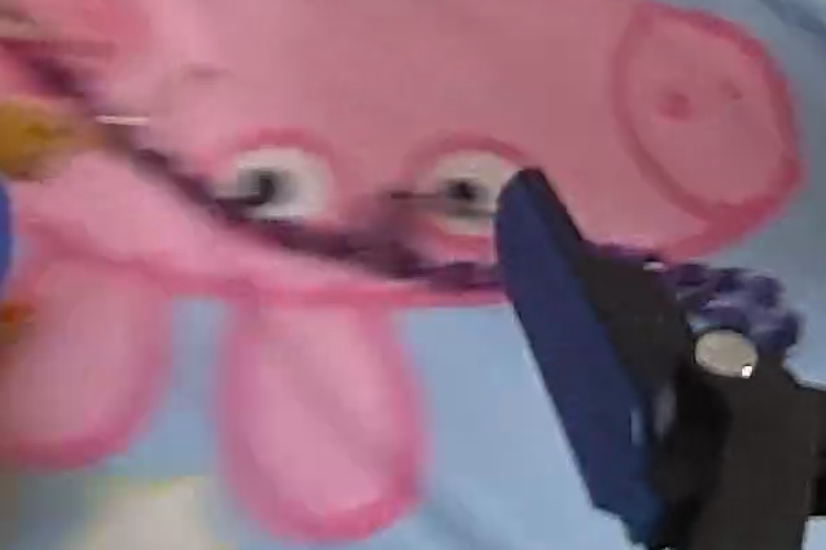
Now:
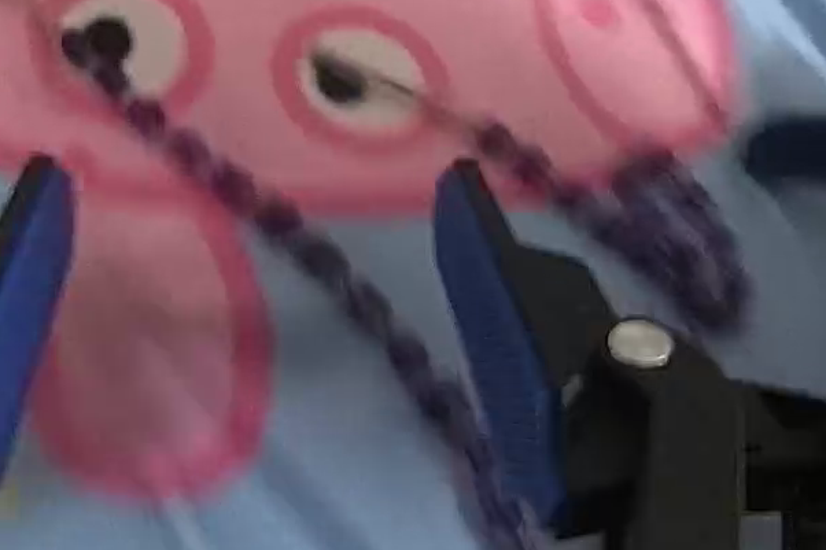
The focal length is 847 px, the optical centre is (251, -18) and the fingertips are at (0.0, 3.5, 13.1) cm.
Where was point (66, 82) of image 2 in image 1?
[235, 223]
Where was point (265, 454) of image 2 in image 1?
[427, 504]
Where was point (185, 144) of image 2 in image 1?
[336, 262]
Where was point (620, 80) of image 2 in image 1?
[702, 165]
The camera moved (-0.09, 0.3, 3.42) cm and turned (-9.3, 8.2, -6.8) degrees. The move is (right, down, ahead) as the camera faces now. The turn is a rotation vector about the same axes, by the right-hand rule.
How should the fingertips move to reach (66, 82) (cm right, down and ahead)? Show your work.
Match in image 1: (235, 223)
Lens distortion: small
Without the rotation = (235, 223) rotated by (9.3, -8.2, 6.8) degrees = (95, 72)
Parallax in x = 95 - 66 = 29 px
Pixels from centre = 95 - 251 = -156 px
Depth = (focal length × move right - pixels from centre × move ahead) / parallax = (847 × (-0.09) - (-156) × 3.42) / 29 = (-76.23 - (-533.52)) / 29 = 457.29 / 29 = 15.8 cm
Right of the camera = (x - centre x) × depth / focal length = (66 - 251) × 15.8 / 847 = -3.5 cm
Down from the camera = (y - centre y) × depth / focal length = (82 - (-18)) × 15.8 / 847 = 1.9 cm
Offset = (right, down, depth) - fingertips = (-3.5, 1.9, 15.8) - (0.0, 3.5, 13.1) = (-3.5, -1.6, 2.7) cm
Between the fingers? no
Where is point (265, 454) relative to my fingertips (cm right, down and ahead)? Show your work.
Match in image 1: (427, 504)
Lens distortion: too large to triangulate
Estimated depth ≈ 11.3 cm
Right of the camera ≈ 0.2 cm
Down from the camera ≈ 7.1 cm
Offset = (right, down, depth) - fingertips = (0.2, 7.1, 11.3) - (0.0, 3.5, 13.1) = (0.2, 3.6, -1.8) cm
Between the fingers? no
